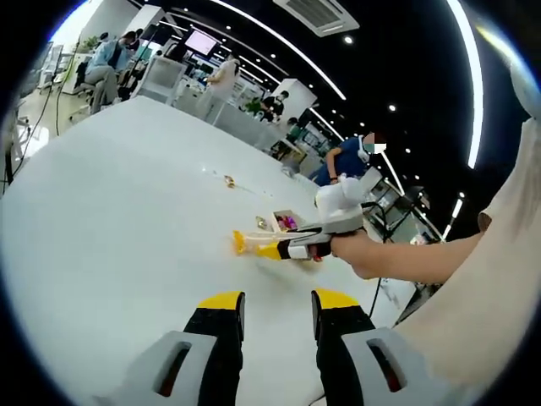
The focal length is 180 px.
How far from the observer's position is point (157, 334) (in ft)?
0.43

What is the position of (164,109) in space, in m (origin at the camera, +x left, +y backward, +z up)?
(0.558, -0.674, 0.496)

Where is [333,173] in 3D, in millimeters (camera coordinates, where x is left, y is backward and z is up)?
(-529, -1546, 310)

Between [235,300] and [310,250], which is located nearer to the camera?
[235,300]

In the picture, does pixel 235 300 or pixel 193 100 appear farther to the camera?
pixel 193 100

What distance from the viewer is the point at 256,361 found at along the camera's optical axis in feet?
0.57

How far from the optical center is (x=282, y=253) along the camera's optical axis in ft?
0.94

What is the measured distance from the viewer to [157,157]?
1.244ft

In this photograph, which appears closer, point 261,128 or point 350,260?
point 350,260

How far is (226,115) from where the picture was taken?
3.460 ft

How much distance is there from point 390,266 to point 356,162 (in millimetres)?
1554

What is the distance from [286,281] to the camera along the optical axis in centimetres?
35.2

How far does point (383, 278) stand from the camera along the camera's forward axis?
26.74 inches

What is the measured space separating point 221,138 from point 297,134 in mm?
3490

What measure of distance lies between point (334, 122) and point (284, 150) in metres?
2.56

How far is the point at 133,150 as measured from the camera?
0.33 metres

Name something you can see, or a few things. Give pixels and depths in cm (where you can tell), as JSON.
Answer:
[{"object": "container", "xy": [283, 218]}, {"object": "sweet", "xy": [242, 244], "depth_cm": 33.2}]

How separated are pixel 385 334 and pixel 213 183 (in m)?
0.49
